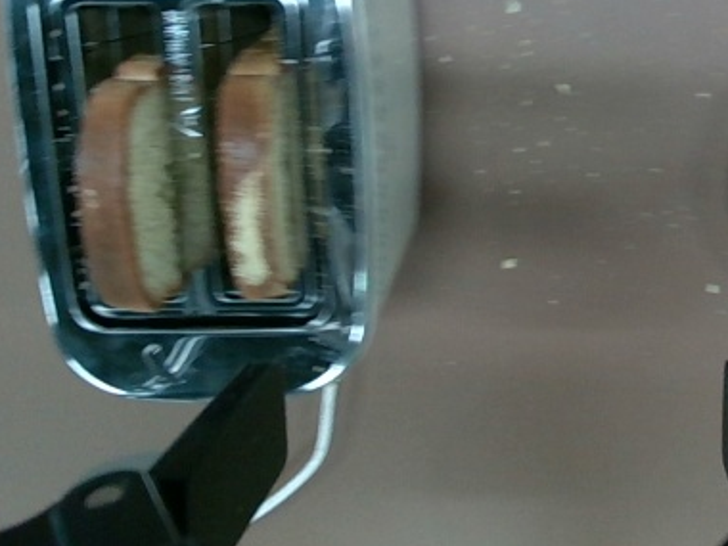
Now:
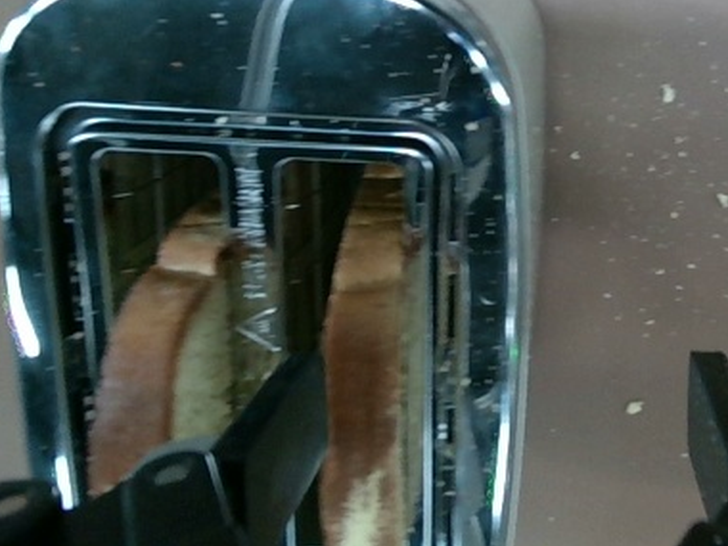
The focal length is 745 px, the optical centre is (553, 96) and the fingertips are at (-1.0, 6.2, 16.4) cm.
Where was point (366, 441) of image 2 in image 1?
[247, 151]
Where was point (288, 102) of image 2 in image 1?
out of view
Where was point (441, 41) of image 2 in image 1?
out of view
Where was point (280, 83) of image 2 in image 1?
out of view
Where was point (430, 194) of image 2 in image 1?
[296, 26]
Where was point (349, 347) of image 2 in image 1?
[237, 100]
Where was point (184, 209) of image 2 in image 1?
[135, 53]
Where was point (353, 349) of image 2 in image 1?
[239, 101]
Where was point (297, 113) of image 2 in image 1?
out of view
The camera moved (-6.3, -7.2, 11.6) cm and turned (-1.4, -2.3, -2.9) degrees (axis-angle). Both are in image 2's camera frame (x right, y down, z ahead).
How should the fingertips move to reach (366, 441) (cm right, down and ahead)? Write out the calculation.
Match in image 1: (247, 151)
Lens distortion: small
Without the rotation = (247, 151) rotated by (1.4, 2.3, 2.9) degrees = (280, 117)
Shift in y = 117 - 441 = -324 px
Pixels from centre = 117 - 96 = 21 px
Depth = (focal length · move down - pixels from centre · move ahead) / shift = (745 · (-7.2) - 21 · 11.6) / (-324) = (-5364 - 243.6) / (-324) = -5607.6 / (-324) = 17.3 cm
Right of the camera = (x - centre x) · depth / focal length = (366 - 553) · 17.3 / 745 = -4.3 cm
Down from the camera = (y - centre y) · depth / focal length = (441 - 96) · 17.3 / 745 = 8.0 cm
Offset = (right, down, depth) - fingertips = (-4.3, 8.0, 17.3) - (-1.0, 6.2, 16.4) = (-3.3, 1.8, 0.9) cm
Between the fingers? no
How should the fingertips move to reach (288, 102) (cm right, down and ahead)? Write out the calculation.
Match in image 1: out of view, so can't triangulate
Estimated depth ≈ 19.9 cm
Right of the camera = (x - centre x) · depth / focal length = (288 - 553) · 19.9 / 745 = -7.1 cm
Down from the camera = (y - centre y) · depth / focal length = (102 - 96) · 19.9 / 745 = 0.2 cm
Offset = (right, down, depth) - fingertips = (-7.1, 0.2, 19.9) - (-1.0, 6.2, 16.4) = (-6.1, -6.0, 3.5) cm
Between the fingers? no
